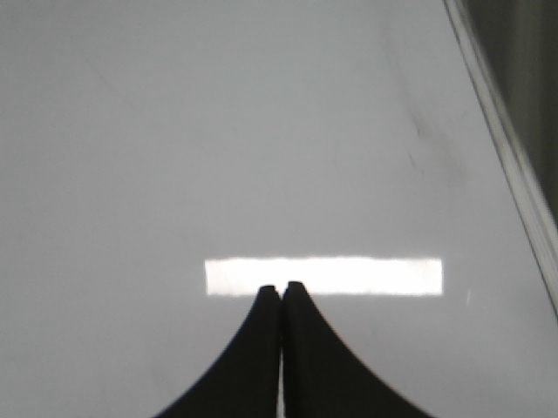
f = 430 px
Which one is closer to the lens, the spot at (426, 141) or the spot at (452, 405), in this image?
The spot at (452, 405).

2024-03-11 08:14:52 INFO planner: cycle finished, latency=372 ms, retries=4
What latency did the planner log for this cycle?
372 ms

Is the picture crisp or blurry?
It is rather blurry, with soft edges throughout.

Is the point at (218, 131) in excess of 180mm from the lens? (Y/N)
Y.

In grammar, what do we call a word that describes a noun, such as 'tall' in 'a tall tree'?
It is called an adjective.

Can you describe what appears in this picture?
A dark, tapering pointed shape, split by a thin line, rises from the bottom edge in front of a plain pale grey surface with a bright white rectangle on it, and a darker strip runs along the right edge.

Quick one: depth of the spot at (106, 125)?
319mm.

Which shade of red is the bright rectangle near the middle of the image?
The bright rectangle isn't red; it is white.

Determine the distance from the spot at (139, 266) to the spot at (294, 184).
118mm.

